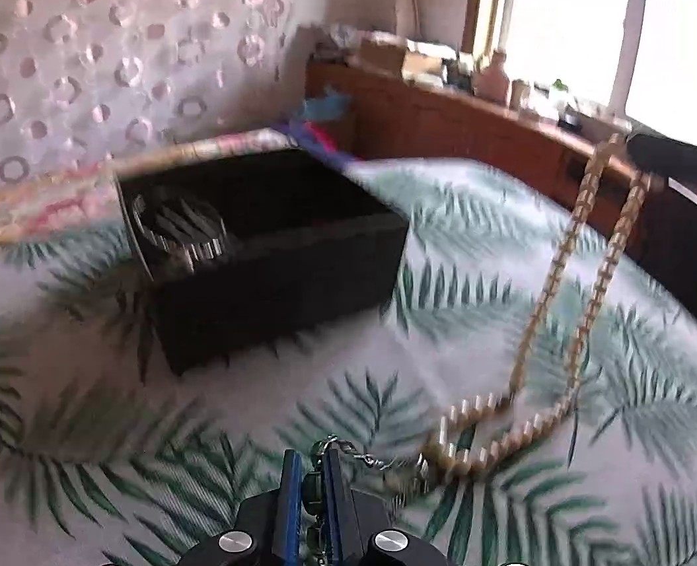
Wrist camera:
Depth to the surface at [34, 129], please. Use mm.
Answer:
1380 mm
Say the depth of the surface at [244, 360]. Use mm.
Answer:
186 mm
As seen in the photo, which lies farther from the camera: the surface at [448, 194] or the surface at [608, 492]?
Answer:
the surface at [448, 194]
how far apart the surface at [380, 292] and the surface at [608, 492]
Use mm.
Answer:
160 mm
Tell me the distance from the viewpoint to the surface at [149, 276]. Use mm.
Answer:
140 mm
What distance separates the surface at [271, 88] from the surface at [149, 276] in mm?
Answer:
2183 mm
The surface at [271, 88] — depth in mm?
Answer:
2014 mm
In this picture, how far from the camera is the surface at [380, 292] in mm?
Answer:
222 mm
